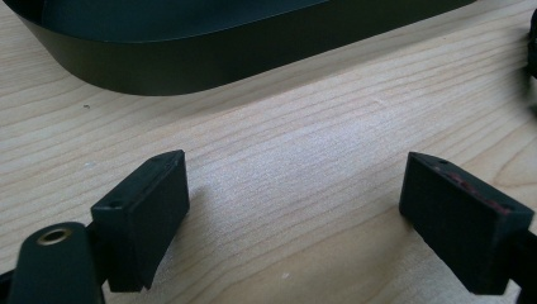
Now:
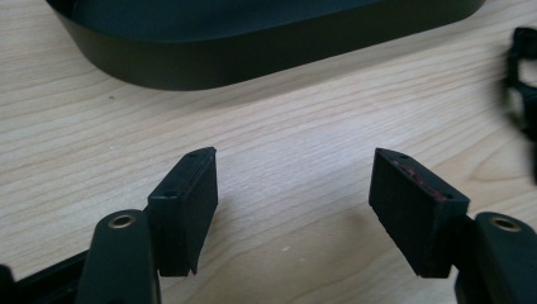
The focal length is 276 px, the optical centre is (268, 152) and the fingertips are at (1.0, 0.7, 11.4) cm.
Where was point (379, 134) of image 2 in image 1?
[386, 137]
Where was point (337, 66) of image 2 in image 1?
[336, 60]
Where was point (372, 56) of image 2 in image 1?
[376, 47]
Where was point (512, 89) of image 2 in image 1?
[533, 78]
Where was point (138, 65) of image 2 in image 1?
[113, 69]
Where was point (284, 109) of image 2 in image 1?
[279, 112]
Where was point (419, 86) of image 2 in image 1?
[430, 80]
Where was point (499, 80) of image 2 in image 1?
[519, 69]
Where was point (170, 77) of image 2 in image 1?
[150, 81]
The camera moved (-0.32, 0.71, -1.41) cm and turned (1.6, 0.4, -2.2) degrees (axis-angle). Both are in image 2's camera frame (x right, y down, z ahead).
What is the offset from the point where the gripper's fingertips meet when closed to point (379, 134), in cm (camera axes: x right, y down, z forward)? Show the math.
Match in image 1: (386, 137)
Lens distortion: small
Corrected for the turn = (386, 137) rotated by (-1.6, -0.4, 2.2) degrees = (384, 149)
Parallax in y = 149 − 134 = 15 px
Pixels from centre = 149 − 152 = -3 px
Depth = (focal length × move down − pixels from centre × move ahead) ÷ parallax = (276 × 0.71 − (-3) × (-1.41)) ÷ 15 = (195.96 − 4.23) ÷ 15 = 191.73 ÷ 15 = 12.8 cm
Right of the camera = (x − centre x) × depth ÷ focal length = (379 − 268) × 12.8 ÷ 276 = 5.1 cm
Down from the camera = (y − centre y) × depth ÷ focal length = (134 − 152) × 12.8 ÷ 276 = -0.8 cm
Offset = (right, down, depth) − fingertips = (5.1, -0.8, 12.8) − (1.0, 0.7, 11.4) = (4.1, -1.5, 1.4) cm
Between the fingers? no
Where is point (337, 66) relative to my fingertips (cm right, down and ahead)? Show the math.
Match in image 1: (336, 60)
Lens distortion: small
Corrected for the turn = (336, 60) rotated by (-1.6, -0.4, 2.2) degrees = (337, 71)
Parallax in y = 71 − 66 = 5 px, too small to triangulate
Estimated depth ≈ 15.2 cm
Right of the camera = (x − centre x) × depth ÷ focal length = (337 − 268) × 15.2 ÷ 276 = 3.8 cm
Down from the camera = (y − centre y) × depth ÷ focal length = (66 − 152) × 15.2 ÷ 276 = -4.7 cm
Offset = (right, down, depth) − fingertips = (3.8, -4.7, 15.2) − (1.0, 0.7, 11.4) = (2.8, -5.4, 3.8) cm
Between the fingers? no
